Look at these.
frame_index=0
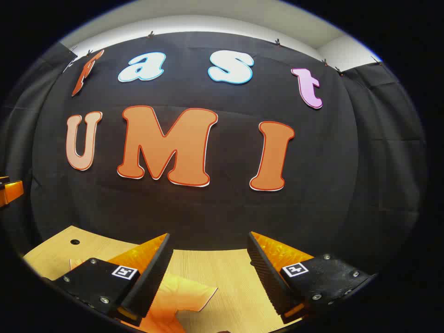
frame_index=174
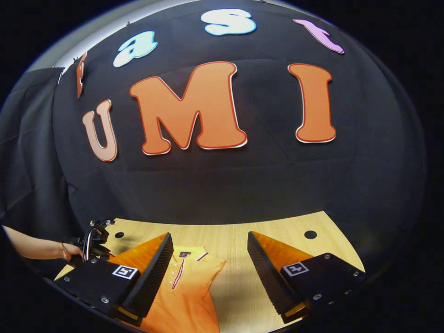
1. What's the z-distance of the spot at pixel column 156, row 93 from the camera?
0.393 metres
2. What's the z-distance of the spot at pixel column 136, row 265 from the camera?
0.071 metres
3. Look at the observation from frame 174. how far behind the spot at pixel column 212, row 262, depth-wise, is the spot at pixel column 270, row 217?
0.184 metres
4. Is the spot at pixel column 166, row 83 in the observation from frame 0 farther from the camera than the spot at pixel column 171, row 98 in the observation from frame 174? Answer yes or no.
yes
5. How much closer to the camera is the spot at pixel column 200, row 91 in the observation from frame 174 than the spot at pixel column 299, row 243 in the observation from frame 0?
0.279 metres
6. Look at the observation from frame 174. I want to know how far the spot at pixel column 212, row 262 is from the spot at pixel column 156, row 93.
0.639 metres
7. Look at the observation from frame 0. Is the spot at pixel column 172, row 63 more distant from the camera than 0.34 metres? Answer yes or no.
yes
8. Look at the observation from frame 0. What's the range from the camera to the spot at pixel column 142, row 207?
0.496 metres
